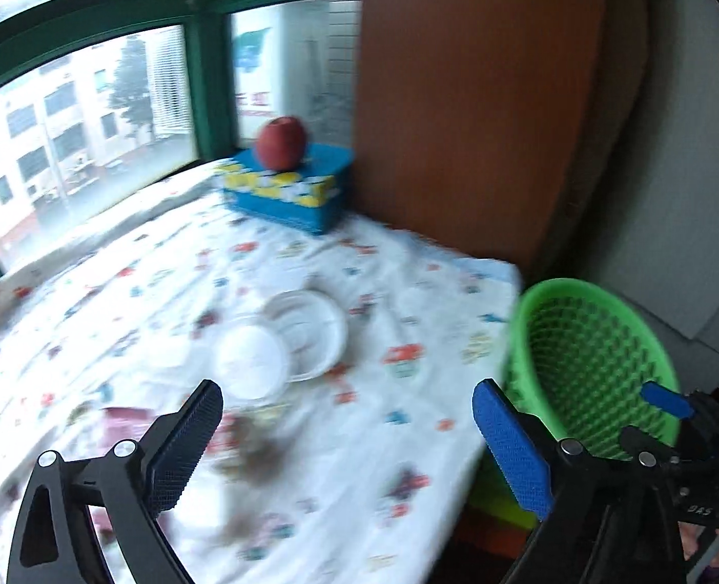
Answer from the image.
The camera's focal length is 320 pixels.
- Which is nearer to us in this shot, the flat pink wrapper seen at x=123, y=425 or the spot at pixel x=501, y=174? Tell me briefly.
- That would be the flat pink wrapper seen at x=123, y=425.
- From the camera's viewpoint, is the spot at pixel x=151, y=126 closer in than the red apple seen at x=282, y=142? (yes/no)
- No.
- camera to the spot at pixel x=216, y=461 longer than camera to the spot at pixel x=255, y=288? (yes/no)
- No.
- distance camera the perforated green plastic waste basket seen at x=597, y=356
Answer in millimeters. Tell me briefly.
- The camera is 368 mm from the perforated green plastic waste basket seen at x=597, y=356.
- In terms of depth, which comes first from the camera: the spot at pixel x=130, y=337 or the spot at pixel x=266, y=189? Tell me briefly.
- The spot at pixel x=130, y=337, I think.
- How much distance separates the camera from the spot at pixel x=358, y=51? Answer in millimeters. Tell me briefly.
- 327 mm.
